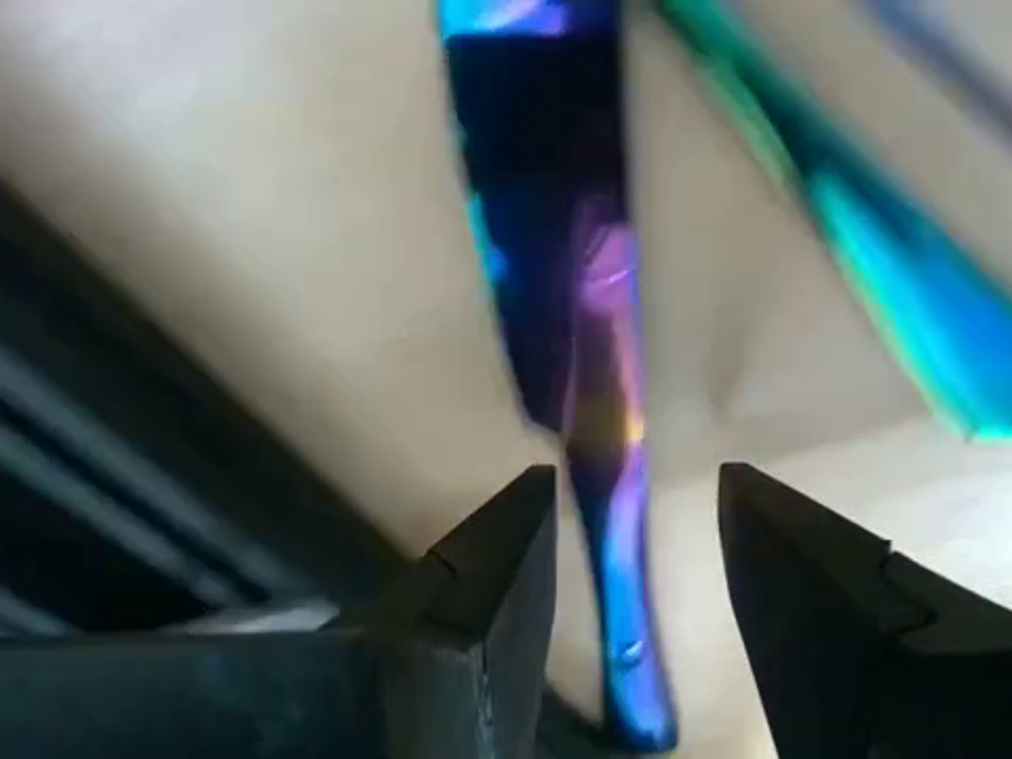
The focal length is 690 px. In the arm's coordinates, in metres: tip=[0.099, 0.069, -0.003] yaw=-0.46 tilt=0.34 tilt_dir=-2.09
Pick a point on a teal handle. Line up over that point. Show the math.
Teal handle: pixel (947, 317)
Spot straight below the gripper: (640, 448)
Error right in the image ~ 0.042 m
Error up in the image ~ 0.030 m
Image right, in the arm's axes = (cos(yaw), sin(yaw)) = (cos(-0.46), sin(-0.46)) = (0.896, -0.444)
Image up, in the arm's axes = (-sin(yaw), cos(yaw)) = (0.444, 0.896)
Move = error right * image right + error up * image up = 0.042 * (0.896, -0.444) + 0.030 * (0.444, 0.896) = (0.051, 0.008) m
New position = tip + move = (0.099, 0.069) + (0.051, 0.008) = (0.150, 0.077) m
Distance to move = sqrt(0.051**2 + 0.008**2) = 0.052 m
Lined up before moving (within 0.02 m)? 0.052 >= 0.02, so no
